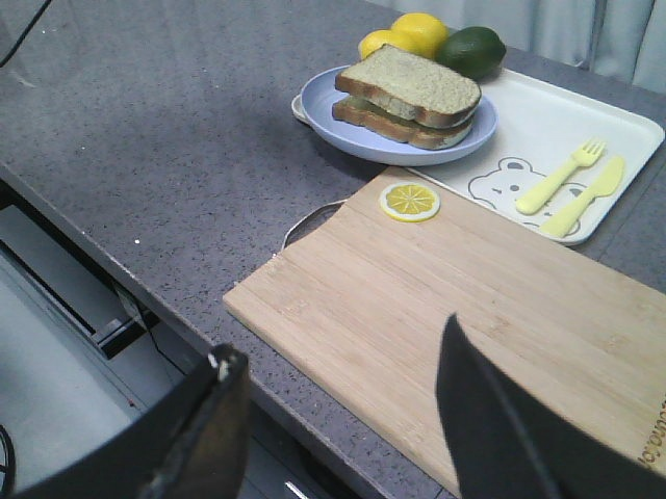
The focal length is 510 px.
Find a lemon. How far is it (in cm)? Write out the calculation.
Pixel: (408, 202)
Edges: (379, 202), (439, 202)
Size in the image = 439 − 379 = 60 px
Physical size ≈ 5.8 cm
Depth = focal length × physical size ÷ size in the image = 510 × 5.8 ÷ 60 = 49.3 cm
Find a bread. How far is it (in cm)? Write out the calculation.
Pixel: (406, 83)
Edges: (357, 62), (471, 113)
Size in the image = √((471 − 357)² + (113 − 62)²) = 125 px
Physical size ≈ 13.9 cm
Depth = focal length × physical size ÷ size in the image = 510 × 13.9 ÷ 125 = 56.7 cm
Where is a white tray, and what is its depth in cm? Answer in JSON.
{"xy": [546, 120], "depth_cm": 62.5}
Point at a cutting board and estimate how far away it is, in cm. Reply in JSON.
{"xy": [355, 301], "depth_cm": 41.5}
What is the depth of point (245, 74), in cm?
72.0
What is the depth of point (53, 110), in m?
0.655
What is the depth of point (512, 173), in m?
0.553
